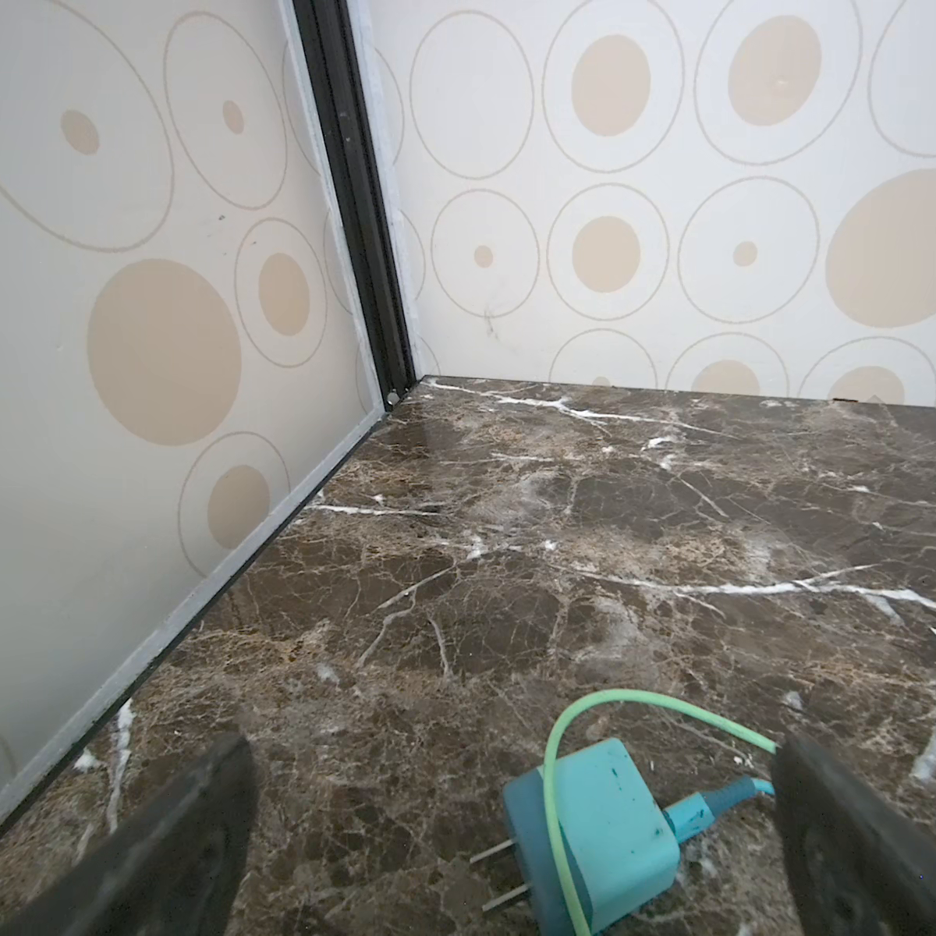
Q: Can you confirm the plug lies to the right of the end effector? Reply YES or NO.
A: YES
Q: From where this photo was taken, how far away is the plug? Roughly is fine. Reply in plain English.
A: The depth is 6 in.
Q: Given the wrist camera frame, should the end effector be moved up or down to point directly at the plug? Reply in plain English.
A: It's down.
